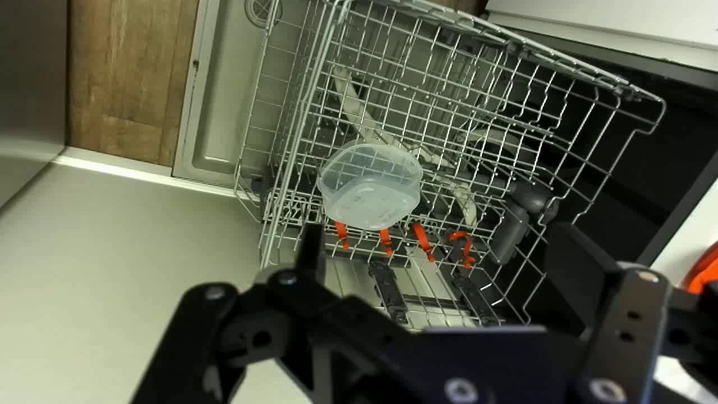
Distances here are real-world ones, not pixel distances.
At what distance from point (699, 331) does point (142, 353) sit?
29.62 inches

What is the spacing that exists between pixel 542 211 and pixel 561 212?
0.141ft

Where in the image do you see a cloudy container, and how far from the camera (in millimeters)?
[369,185], 625 millimeters

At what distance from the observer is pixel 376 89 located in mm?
697

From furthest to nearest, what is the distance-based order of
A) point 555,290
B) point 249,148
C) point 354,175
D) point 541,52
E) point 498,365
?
point 249,148, point 555,290, point 354,175, point 541,52, point 498,365

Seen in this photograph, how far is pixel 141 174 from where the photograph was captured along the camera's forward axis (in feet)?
3.724

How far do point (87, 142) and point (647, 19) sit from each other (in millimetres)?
1300

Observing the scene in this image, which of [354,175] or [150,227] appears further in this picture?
[150,227]

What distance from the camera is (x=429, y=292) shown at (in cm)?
88.5

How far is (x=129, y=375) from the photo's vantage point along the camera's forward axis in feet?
2.092

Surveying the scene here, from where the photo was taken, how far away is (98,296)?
2.459ft

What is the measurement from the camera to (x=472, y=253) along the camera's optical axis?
3.103ft

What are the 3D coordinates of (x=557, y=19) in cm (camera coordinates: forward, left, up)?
(85.2, -40.5, 38.0)

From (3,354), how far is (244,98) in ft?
2.274

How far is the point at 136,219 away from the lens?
973 millimetres

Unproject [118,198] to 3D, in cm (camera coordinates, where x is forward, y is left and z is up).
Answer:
(102.3, 60.4, 1.1)

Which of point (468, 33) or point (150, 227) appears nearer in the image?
point (468, 33)

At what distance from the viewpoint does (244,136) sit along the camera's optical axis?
1.063 m
